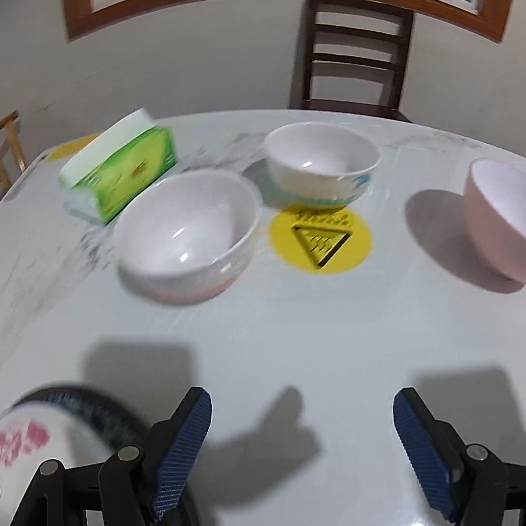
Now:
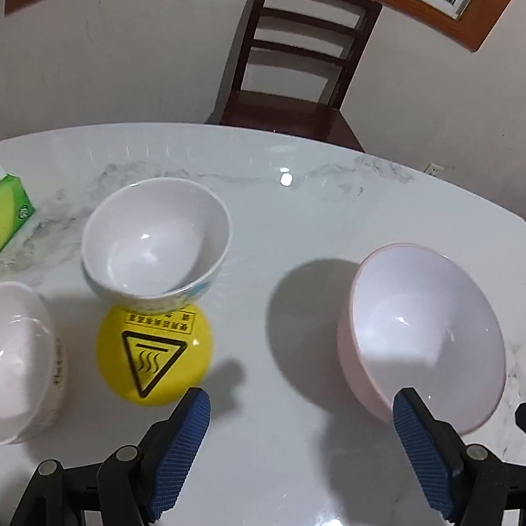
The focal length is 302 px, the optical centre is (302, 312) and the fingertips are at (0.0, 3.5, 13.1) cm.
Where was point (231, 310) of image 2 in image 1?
[378, 215]
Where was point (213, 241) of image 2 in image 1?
[358, 161]
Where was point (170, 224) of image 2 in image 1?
[319, 157]
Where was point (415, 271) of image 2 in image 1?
[507, 182]
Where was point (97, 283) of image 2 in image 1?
[291, 169]
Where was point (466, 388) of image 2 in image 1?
out of view
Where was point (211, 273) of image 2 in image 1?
[371, 169]
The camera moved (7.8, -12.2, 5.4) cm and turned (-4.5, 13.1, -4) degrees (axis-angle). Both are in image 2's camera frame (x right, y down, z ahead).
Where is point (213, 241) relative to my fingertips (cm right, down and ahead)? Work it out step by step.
Same point in image 1: (358, 161)
Lens distortion: too large to triangulate
Depth by eye ≈ 22.8 cm
Right of the camera ≈ -7.1 cm
Down from the camera ≈ -5.6 cm
From the fingertips = (right, down, depth) − fingertips = (-7.1, -5.6, 22.8) − (0.0, 3.5, 13.1) = (-7.1, -9.1, 9.7) cm
Between the fingers? no
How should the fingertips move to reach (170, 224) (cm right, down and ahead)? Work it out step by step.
Same point in image 1: (319, 157)
Lens distortion: too large to triangulate
Depth by eye ≈ 23.9 cm
Right of the camera ≈ -11.5 cm
Down from the camera ≈ -7.7 cm
From the fingertips = (right, down, depth) − fingertips = (-11.5, -7.7, 23.9) − (0.0, 3.5, 13.1) = (-11.5, -11.2, 10.8) cm
Between the fingers? no
